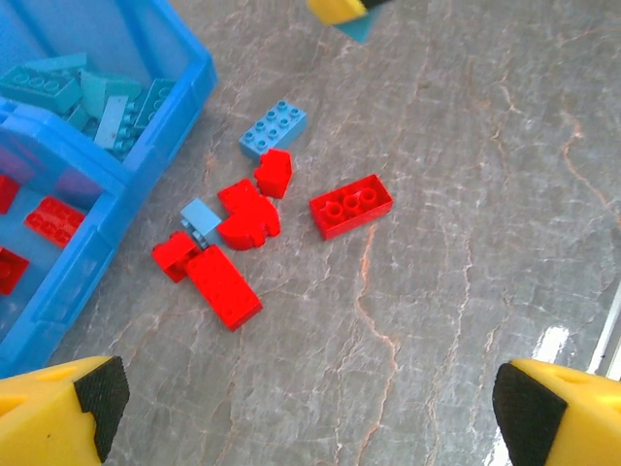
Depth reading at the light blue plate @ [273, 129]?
35.6cm.
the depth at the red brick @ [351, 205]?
32.4cm.
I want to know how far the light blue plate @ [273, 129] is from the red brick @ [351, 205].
10.6cm.
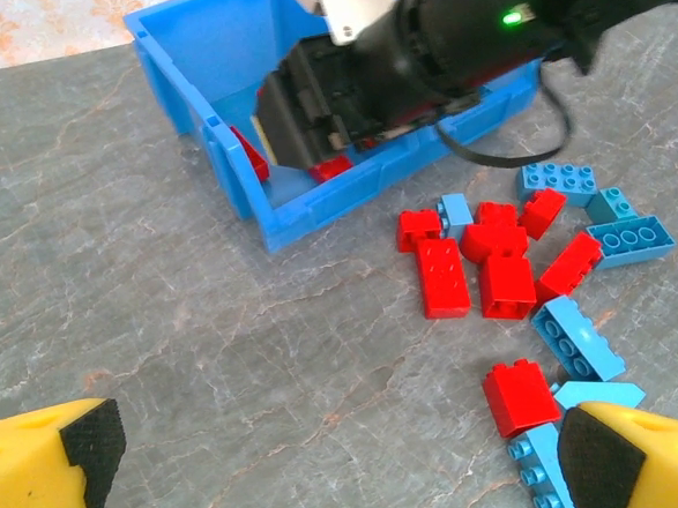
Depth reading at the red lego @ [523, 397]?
29.4cm.
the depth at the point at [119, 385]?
33.3cm.
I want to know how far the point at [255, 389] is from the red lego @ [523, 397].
18.4cm.
